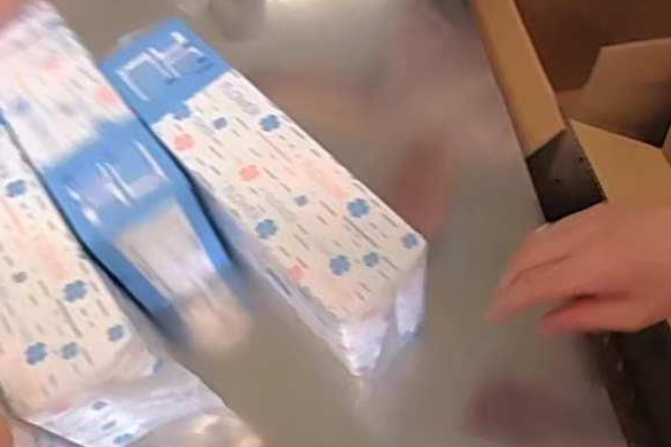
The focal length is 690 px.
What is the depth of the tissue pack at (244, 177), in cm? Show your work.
Edge pixels: (132, 37), (413, 333)
Real span ~ 36.6 cm
Span in pixels = sqrt((413 - 132)**2 + (333 - 37)**2) = 408 px
Depth = focal length * real span / span in pixels = 690 * 36.6 / 408 = 61.9 cm
